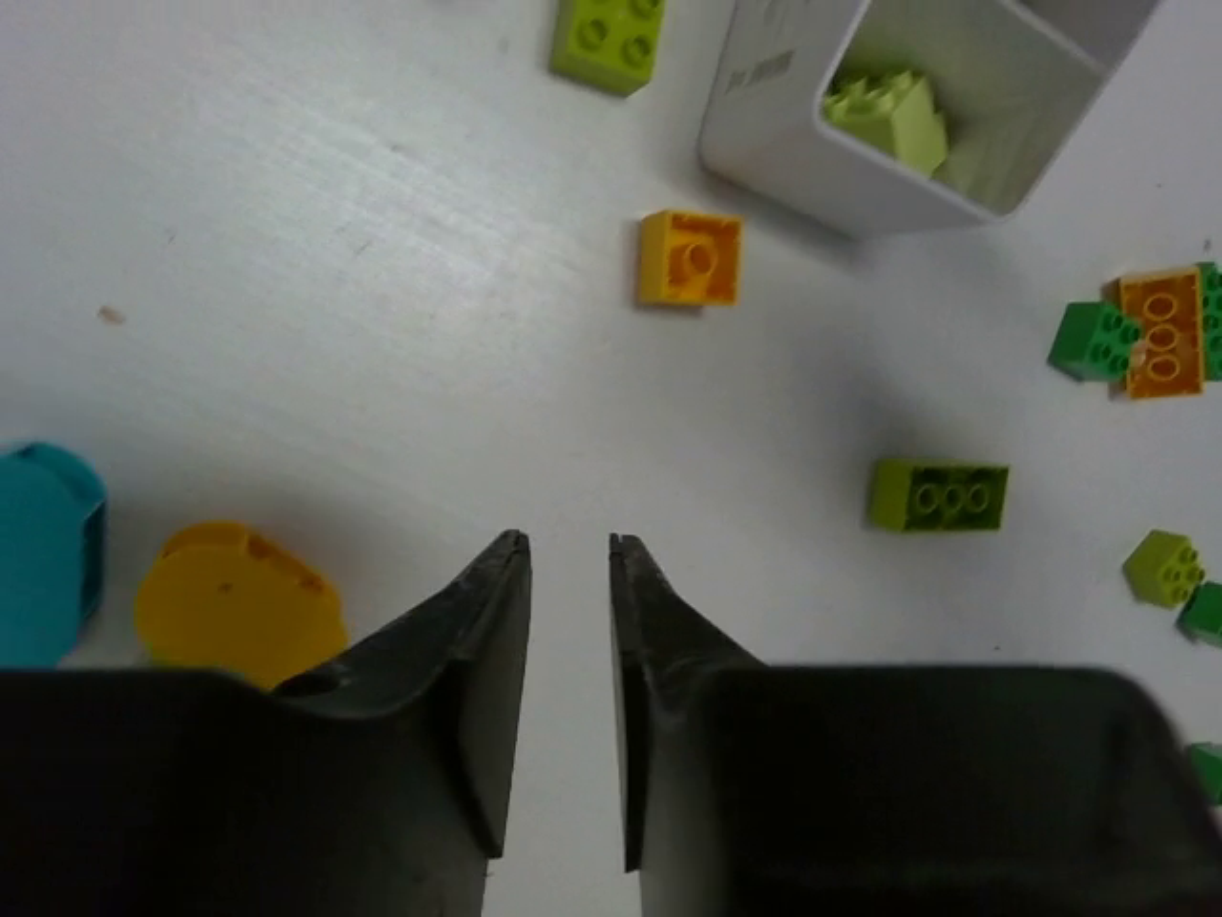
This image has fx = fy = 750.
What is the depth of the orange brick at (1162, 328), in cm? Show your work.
Physical size ≈ 6.4 cm
Endpoints: (1158, 274), (1168, 396)
Size in pixels = √((1168 − 1158)² + (396 − 274)²) = 122 px
Distance = focal length × physical size / size in pixels = 750 × 6.4 / 122 = 39.3 cm
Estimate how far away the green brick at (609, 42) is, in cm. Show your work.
Physical size ≈ 3.4 cm
Endpoints: (556, 33), (656, 50)
Size in pixels = √((656 − 556)² + (50 − 33)²) = 101 px
Distance = focal length × physical size / size in pixels = 750 × 3.4 / 101 = 25.2 cm
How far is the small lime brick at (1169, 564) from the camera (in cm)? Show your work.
Physical size ≈ 4.1 cm
Endpoints: (1141, 598), (1189, 541)
Size in pixels = √((1189 − 1141)² + (598 − 541)²) = 75 px
Distance = focal length × physical size / size in pixels = 750 × 4.1 / 75 = 41.0 cm
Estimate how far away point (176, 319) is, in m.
0.23
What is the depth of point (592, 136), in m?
0.27
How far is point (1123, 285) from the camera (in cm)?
37.8
